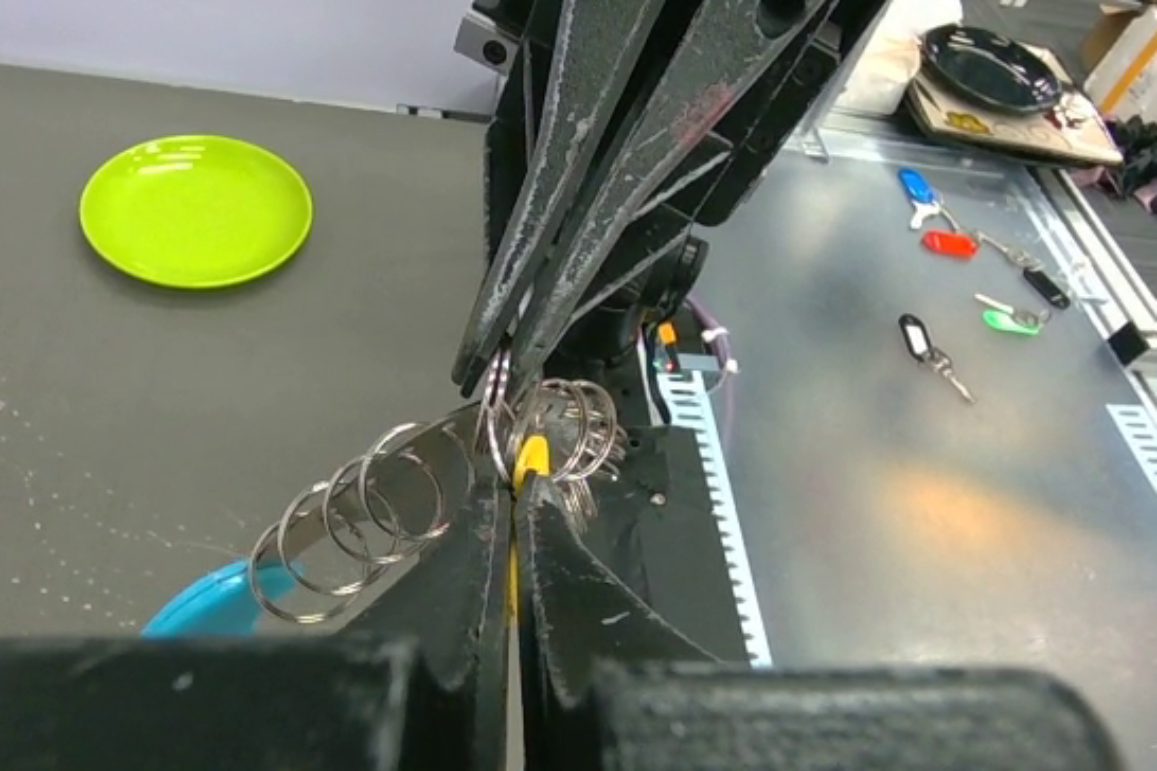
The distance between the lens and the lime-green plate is 23 in.
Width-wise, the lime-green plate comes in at 6 in.
